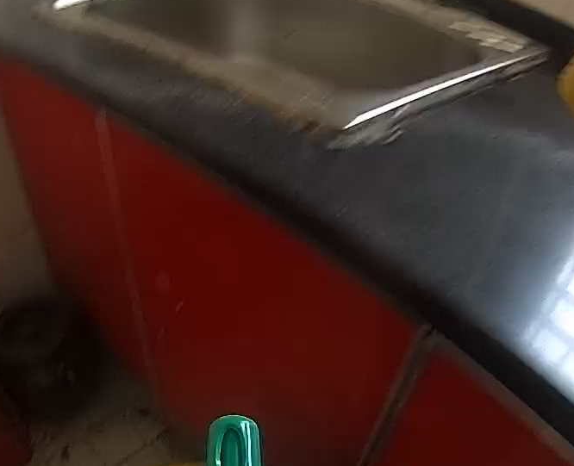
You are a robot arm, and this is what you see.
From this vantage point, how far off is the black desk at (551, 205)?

0.313 m

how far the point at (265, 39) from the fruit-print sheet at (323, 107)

Not found

